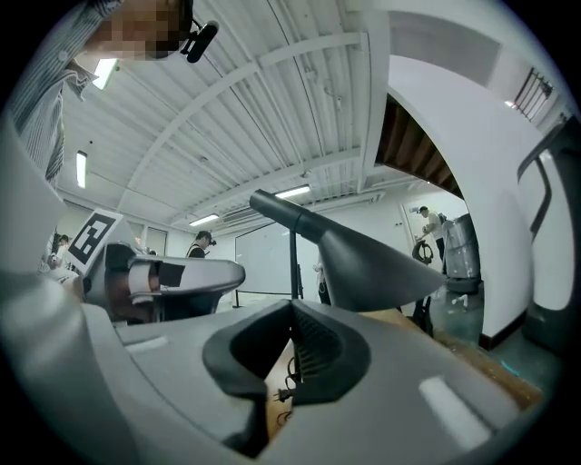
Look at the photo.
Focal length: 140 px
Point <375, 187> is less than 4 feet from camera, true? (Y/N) N
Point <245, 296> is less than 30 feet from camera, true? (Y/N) Y
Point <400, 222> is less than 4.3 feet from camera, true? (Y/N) N
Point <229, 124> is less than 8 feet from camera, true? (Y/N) Y
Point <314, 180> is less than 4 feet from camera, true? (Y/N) N
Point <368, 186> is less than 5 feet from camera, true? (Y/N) N
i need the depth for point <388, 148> 5.8 feet
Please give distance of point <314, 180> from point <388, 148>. 5.2 feet
